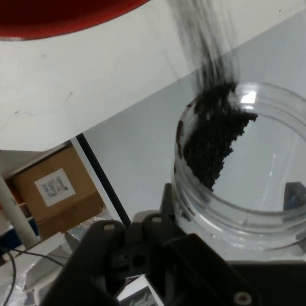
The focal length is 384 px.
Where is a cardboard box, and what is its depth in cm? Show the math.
Position in the image: (55, 192)
Opposite edges: (41, 161), (75, 225)
Span in the image = √((75 - 41)² + (225 - 161)²) = 72 px
Actual span ≈ 22.6 cm
Depth = focal length · actual span / span in the image = 384 · 22.6 / 72 = 120.5 cm
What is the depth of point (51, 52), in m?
0.348
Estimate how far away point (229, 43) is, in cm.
66.7
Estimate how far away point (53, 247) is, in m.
1.018
